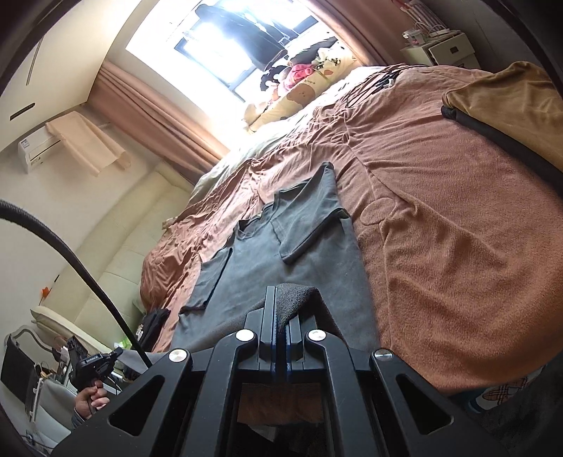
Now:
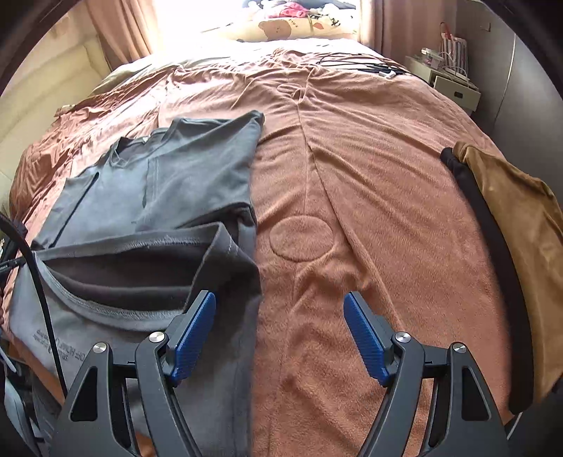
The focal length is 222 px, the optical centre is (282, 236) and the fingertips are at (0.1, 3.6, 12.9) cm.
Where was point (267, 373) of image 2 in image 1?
[379, 286]
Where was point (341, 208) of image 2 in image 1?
[393, 185]
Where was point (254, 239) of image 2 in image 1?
[352, 224]
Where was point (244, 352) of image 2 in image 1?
[361, 282]
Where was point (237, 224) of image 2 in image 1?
[339, 220]
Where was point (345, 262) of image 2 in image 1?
[403, 208]
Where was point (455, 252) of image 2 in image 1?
[471, 164]
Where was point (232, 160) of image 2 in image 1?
[324, 194]
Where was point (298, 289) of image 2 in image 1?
[383, 235]
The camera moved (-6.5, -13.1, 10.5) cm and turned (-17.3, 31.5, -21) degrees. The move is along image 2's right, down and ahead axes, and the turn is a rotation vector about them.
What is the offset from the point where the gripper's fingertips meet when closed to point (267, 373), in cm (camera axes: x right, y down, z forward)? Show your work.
Same point in image 1: (379, 286)
Lens distortion: too large to triangulate
Estimated depth ≈ 15.4 cm
Right of the camera ≈ -1.2 cm
Down from the camera ≈ 11.1 cm
Offset = (right, down, depth) - fingertips = (-1.2, 11.1, 15.4) - (0.1, 3.6, 12.9) = (-1.3, 7.5, 2.5) cm
Between the fingers? no
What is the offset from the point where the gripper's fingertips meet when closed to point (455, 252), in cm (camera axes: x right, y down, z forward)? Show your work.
Same point in image 1: (471, 164)
Lens distortion: too large to triangulate
Estimated depth ≈ 19.6 cm
Right of the camera ≈ 19.9 cm
Down from the camera ≈ 1.8 cm
Offset = (right, down, depth) - fingertips = (19.9, 1.8, 19.6) - (0.1, 3.6, 12.9) = (19.8, -1.8, 6.7) cm
Between the fingers? no
